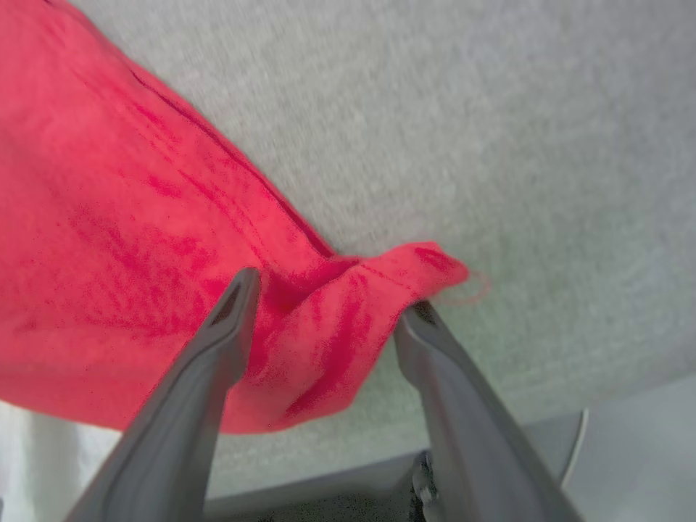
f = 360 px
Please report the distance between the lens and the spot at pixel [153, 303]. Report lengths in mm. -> 109
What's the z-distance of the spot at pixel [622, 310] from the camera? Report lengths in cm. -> 9.7
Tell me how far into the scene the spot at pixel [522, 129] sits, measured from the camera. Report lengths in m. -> 0.098
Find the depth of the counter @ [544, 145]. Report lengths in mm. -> 97
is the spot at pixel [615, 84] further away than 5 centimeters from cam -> yes
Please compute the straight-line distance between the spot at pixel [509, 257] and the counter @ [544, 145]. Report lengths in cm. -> 3.1
